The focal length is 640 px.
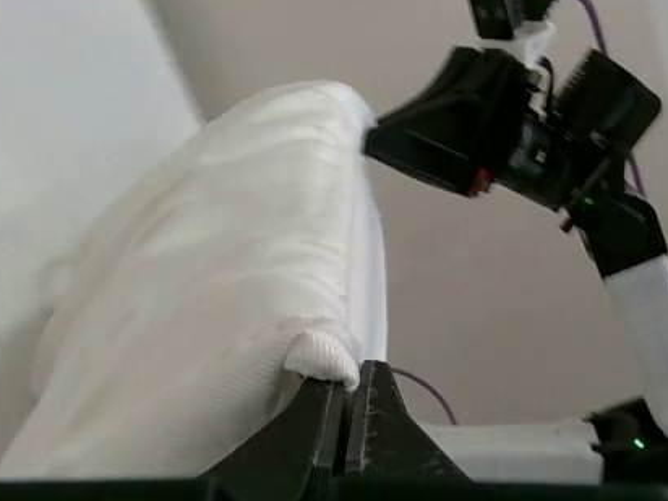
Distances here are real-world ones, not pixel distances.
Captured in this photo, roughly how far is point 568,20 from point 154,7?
540 millimetres

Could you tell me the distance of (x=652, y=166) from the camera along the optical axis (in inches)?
31.82

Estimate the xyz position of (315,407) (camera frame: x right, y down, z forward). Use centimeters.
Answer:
(-0.3, 2.7, 10.7)

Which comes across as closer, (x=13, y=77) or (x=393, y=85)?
(x=13, y=77)

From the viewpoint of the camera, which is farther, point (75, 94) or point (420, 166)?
point (75, 94)

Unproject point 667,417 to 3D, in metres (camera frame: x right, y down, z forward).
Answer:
(0.304, 0.152, 0.548)

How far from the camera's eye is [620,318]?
1.754ft

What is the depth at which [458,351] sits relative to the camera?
0.924 m

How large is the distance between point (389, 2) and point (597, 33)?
0.854ft

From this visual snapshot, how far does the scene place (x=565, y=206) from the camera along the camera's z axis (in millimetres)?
510

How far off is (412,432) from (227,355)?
0.071 meters

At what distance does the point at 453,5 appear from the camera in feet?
2.659

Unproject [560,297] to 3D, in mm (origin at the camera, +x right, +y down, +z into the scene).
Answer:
(317, 66, 869)

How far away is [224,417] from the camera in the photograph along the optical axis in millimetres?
148

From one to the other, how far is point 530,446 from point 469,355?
0.340 meters

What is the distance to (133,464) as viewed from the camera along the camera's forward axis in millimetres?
156

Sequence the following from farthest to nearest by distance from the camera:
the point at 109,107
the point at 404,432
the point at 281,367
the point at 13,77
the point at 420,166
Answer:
the point at 109,107, the point at 13,77, the point at 420,166, the point at 281,367, the point at 404,432

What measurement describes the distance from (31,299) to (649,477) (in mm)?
539

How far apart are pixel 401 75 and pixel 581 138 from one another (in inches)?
15.69

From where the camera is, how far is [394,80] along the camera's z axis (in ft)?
2.786

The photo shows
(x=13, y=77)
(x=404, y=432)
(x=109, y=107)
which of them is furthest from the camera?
(x=109, y=107)

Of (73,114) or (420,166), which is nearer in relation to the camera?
(420,166)

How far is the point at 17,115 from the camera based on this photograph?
519 mm
